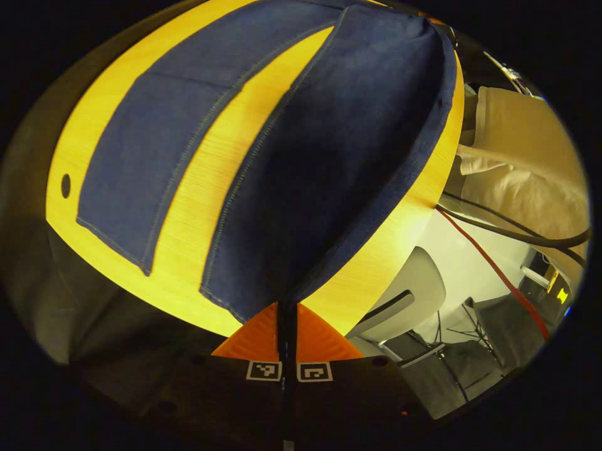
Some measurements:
1. Camera-to-pixel 244,251 range?
A: 1265 mm B: 420 mm C: 242 mm D: 729 mm
C: 242 mm
2. Does pixel 178,264 appear deeper in the image than pixel 205,106?
A: No B: Yes
B: Yes
3. distance from camera to pixel 192,210?
A: 103 mm B: 227 mm C: 338 mm D: 153 mm
B: 227 mm
4. Checking: how far is pixel 132,171 from my camera right now?
A: 338 mm B: 118 mm C: 200 mm
C: 200 mm
5. need distance pixel 189,104 to pixel 178,264
A: 73 mm B: 136 mm C: 473 mm D: 254 mm
D: 254 mm
6. Is pixel 248,294 less than 620 mm away from where the picture was taken?
A: No B: Yes
B: Yes
7. Find the depth of pixel 189,104.
A: 81 mm B: 278 mm C: 184 mm D: 122 mm
C: 184 mm
